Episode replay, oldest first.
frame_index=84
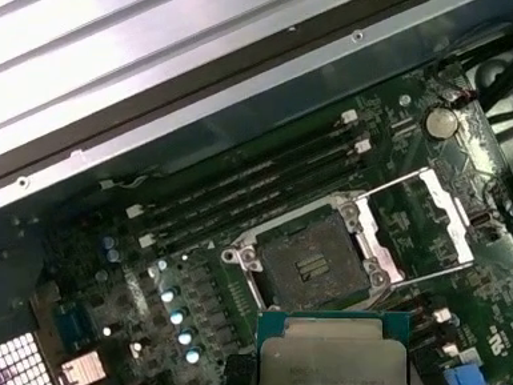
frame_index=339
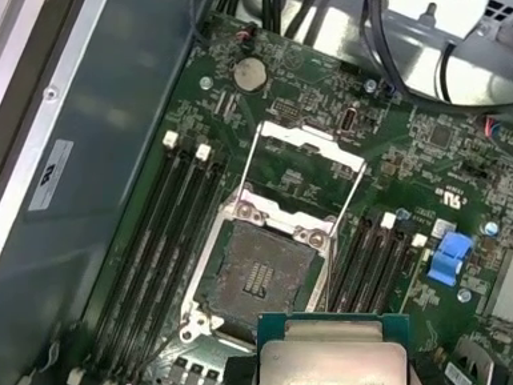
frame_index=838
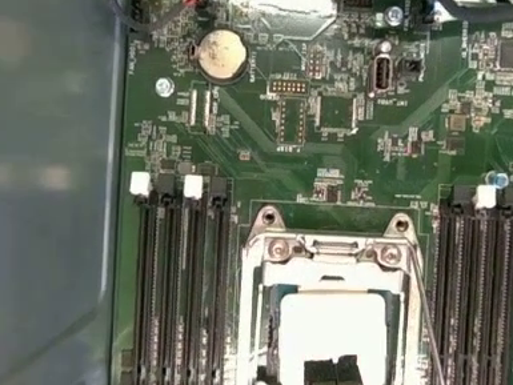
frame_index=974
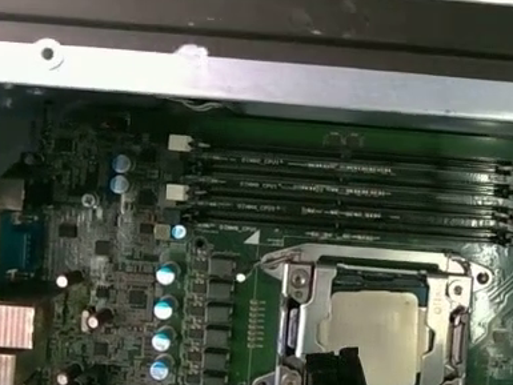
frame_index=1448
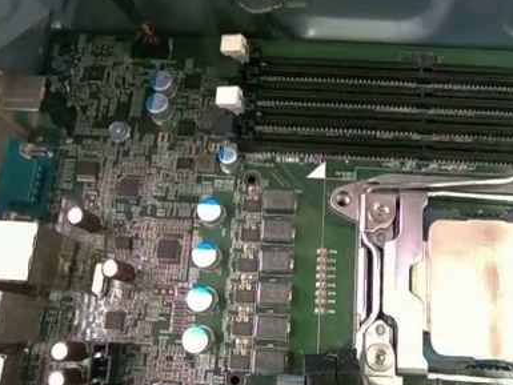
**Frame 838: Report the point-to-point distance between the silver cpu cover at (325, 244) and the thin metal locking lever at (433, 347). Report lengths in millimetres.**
The straight-line distance between the silver cpu cover at (325, 244) and the thin metal locking lever at (433, 347) is 62 mm.

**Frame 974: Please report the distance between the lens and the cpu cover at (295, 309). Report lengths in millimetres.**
The camera sees the cpu cover at (295, 309) at a depth of 232 mm.

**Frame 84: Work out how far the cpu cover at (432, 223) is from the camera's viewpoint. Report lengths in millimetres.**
The cpu cover at (432, 223) is at a depth of 334 mm.

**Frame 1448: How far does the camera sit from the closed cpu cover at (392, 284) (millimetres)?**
Along the camera's viewing axis, the closed cpu cover at (392, 284) is 167 mm out.

